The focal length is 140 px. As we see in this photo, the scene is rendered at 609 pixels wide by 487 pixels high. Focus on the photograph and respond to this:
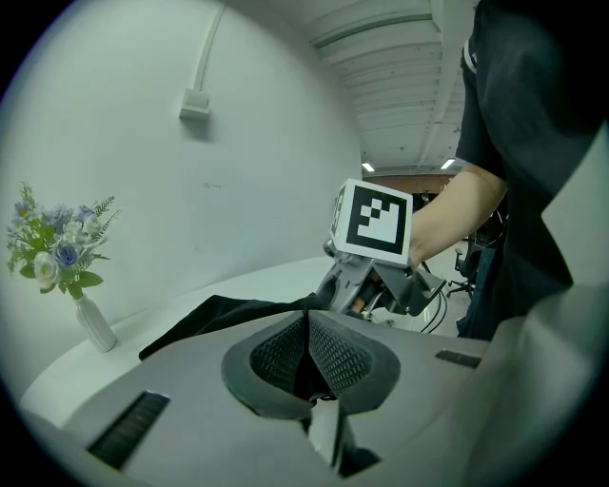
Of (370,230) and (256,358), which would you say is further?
(370,230)

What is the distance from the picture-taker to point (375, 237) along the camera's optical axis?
0.361 feet

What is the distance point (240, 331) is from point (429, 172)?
647.6 cm

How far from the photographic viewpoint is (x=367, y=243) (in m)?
0.110

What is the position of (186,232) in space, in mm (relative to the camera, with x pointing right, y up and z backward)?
(-356, 30, -362)

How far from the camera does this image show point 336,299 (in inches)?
5.31

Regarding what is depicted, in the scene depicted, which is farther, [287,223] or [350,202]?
[287,223]

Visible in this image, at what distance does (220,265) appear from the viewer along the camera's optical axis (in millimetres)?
458

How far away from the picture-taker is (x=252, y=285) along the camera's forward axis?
0.426 metres

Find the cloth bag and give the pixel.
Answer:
(221,315)

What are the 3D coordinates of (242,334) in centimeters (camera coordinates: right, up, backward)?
(-3.6, -5.3, -7.0)

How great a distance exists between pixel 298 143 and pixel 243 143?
381mm

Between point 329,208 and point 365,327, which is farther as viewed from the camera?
point 329,208

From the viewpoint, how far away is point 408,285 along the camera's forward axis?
111 mm

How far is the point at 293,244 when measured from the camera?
78.1 centimetres

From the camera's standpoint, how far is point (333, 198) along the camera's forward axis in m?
1.154

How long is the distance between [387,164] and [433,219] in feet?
18.731

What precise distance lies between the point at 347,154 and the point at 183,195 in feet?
5.165
